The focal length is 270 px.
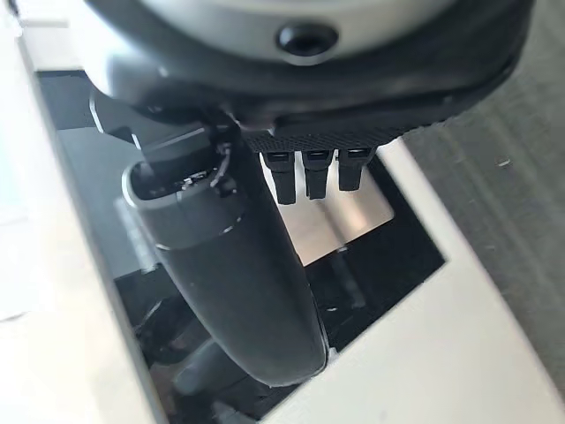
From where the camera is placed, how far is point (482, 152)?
58.0 centimetres

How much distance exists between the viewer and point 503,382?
541 millimetres

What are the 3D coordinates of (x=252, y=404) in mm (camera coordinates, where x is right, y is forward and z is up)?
(-38, 325, -225)

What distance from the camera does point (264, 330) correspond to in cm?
9.2

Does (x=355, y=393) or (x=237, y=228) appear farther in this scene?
(x=355, y=393)

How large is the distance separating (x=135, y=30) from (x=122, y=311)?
1.054 feet

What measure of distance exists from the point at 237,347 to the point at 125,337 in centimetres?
24.7

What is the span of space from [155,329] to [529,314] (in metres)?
0.756

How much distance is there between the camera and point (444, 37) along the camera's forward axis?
42mm

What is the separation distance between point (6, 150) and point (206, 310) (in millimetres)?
373

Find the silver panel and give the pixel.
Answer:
[357, 208]

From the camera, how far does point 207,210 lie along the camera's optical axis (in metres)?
0.062

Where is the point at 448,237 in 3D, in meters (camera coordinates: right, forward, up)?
(0.400, 0.649, -0.040)

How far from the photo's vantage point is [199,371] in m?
0.313

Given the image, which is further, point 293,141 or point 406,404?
point 406,404

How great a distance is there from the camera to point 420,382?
0.452 metres

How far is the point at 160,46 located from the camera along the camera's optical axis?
41 mm

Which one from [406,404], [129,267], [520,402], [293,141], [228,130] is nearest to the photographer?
[228,130]
